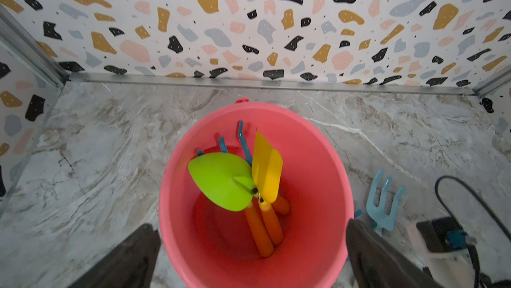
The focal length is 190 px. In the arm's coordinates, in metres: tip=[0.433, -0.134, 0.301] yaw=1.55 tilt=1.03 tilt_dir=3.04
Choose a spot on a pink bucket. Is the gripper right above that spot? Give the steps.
Pink bucket: at (323, 151)
Spot straight below the gripper: (230, 244)
Offset right in the picture ≈ 0.107 m
Offset up in the picture ≈ 0.092 m
Picture right, in the arm's axes = (cos(yaw), sin(yaw)) = (cos(1.55), sin(1.55)) = (0.021, 1.000)
Picture up, in the arm's axes = (-sin(yaw), cos(yaw)) = (-1.000, 0.021)
Move = offset right × picture right + offset up × picture up = 0.107 × (0.021, 1.000) + 0.092 × (-1.000, 0.021) = (-0.090, 0.109) m
Target = tip + move = (0.433, -0.134) + (-0.090, 0.109) = (0.343, -0.025) m
Distance to move = √((-0.090)² + 0.109²) = 0.141 m
Lined up (within 0.02 m)? 0.141 ≥ 0.02, so no
